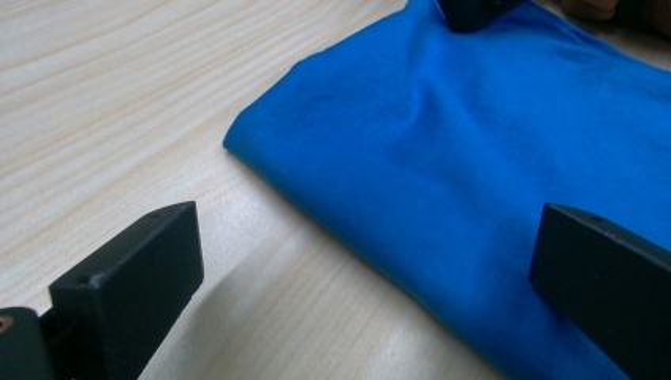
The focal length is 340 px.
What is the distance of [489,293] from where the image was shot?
0.093m

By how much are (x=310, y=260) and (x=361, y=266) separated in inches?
0.65

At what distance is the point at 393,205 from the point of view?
0.111 meters

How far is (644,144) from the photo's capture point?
0.432 feet

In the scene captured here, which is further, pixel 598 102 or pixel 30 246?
pixel 598 102

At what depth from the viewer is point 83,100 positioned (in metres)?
0.137

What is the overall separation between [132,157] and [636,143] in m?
0.191

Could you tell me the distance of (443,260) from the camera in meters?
0.102

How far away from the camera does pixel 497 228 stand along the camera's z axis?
9.6cm

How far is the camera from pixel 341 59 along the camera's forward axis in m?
0.135

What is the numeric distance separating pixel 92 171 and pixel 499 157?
0.142m

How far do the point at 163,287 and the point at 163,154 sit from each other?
0.242ft

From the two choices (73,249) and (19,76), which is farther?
(19,76)

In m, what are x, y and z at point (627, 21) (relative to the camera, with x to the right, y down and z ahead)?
(0.182, -0.105, 0.213)

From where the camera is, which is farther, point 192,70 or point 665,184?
point 192,70

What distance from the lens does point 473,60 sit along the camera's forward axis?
152 millimetres

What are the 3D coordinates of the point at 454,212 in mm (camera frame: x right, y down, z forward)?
(39, 7, 111)

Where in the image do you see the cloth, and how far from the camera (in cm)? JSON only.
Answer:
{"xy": [491, 159], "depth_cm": 11.7}
